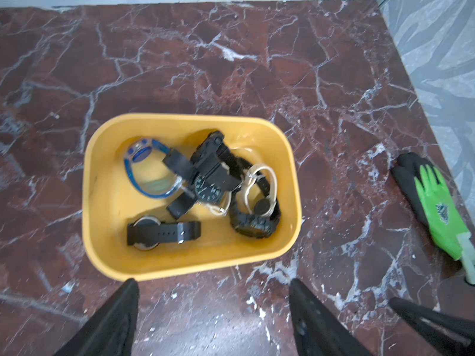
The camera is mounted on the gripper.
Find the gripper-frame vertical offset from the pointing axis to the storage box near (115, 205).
Down 6cm.

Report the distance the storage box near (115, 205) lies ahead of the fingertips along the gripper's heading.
15cm.

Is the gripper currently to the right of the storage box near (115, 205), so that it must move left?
Yes.

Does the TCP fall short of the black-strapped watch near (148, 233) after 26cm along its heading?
No.

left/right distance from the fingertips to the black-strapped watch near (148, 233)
Left 8cm.

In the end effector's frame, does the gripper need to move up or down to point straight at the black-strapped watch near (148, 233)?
Down.

